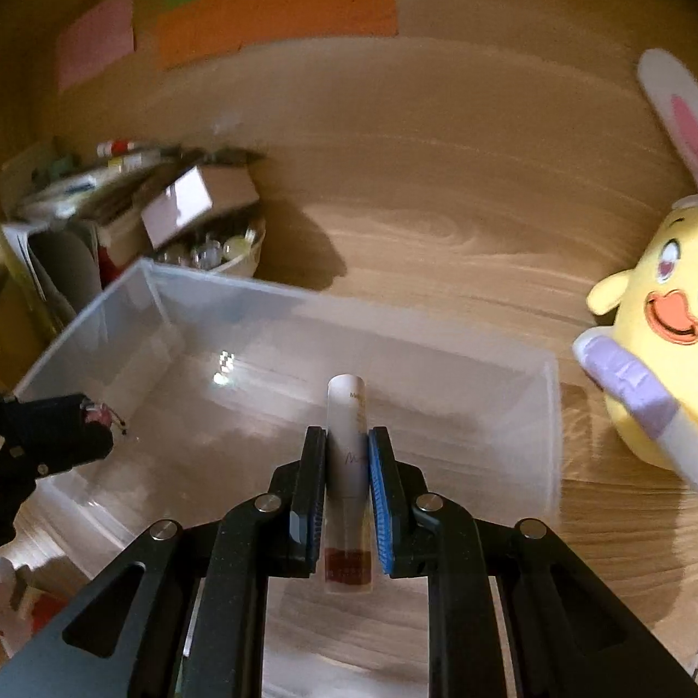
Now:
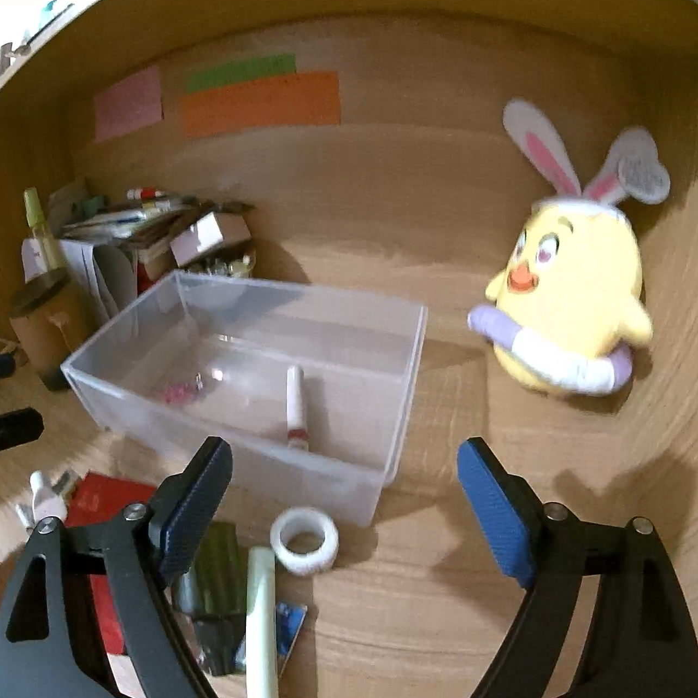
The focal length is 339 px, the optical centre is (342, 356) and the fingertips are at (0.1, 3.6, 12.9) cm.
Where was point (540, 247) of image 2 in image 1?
out of view
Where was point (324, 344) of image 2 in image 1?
[372, 381]
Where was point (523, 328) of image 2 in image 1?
[681, 406]
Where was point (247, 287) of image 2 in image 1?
[247, 291]
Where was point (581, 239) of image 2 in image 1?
out of view
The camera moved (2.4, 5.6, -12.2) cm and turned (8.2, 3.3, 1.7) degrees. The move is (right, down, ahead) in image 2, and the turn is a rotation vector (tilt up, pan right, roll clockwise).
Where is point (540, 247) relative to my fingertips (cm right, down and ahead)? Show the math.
In image 1: out of view, so can't triangulate
Estimated depth ~ 23.1 cm
Right of the camera ~ 16.1 cm
Down from the camera ~ -8.8 cm
From the fingertips = (right, down, depth) - fingertips = (16.1, -8.8, 23.1) - (0.1, 3.6, 12.9) = (16.0, -12.4, 10.2) cm
If I closed now, would that point be between the fingertips? no
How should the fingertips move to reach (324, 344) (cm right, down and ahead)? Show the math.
In image 1: (372, 381)
Lens distortion: small
Corrected for the turn = (372, 381) rotated by (-8.2, -3.3, -1.7) degrees = (354, 430)
Shift in y = 430 - 344 = 86 px
Pixels from centre = 430 - 356 = 74 px
Depth = (focal length * move down - pixels from centre * move ahead) / shift = (339 * 5.6 - 74 * (-12.2)) / 86 = (1898.4 - (-902.8)) / 86 = 2801.2 / 86 = 32.6 cm
Right of the camera = (x - centre x) * depth / focal length = (324 - 342) * 32.6 / 339 = -1.7 cm
Down from the camera = (y - centre y) * depth / focal length = (344 - 356) * 32.6 / 339 = -1.2 cm
From the fingertips = (right, down, depth) - fingertips = (-1.7, -1.2, 32.6) - (0.1, 3.6, 12.9) = (-1.8, -4.8, 19.7) cm
If I closed now, would that point be between the fingertips? no
